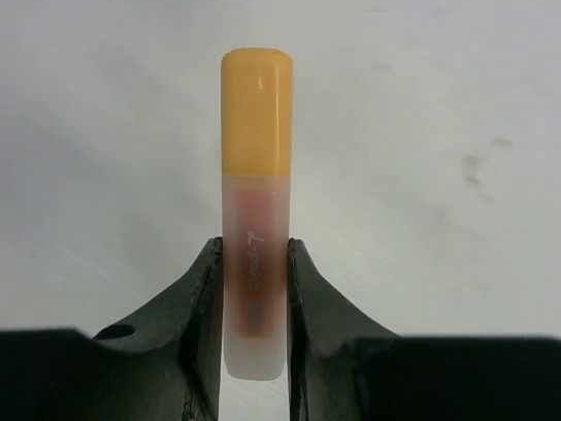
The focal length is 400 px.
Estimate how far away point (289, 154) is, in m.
0.133
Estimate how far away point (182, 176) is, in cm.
23.2
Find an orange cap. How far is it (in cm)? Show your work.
Position in the image: (256, 74)
Edges: (257, 49), (257, 175)
Span in the image = 175 - 49 = 126 px
True span ≈ 4.0 cm
Depth = focal length × true span / span in the image = 400 × 4.0 / 126 = 12.7 cm
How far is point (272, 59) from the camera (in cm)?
12.6
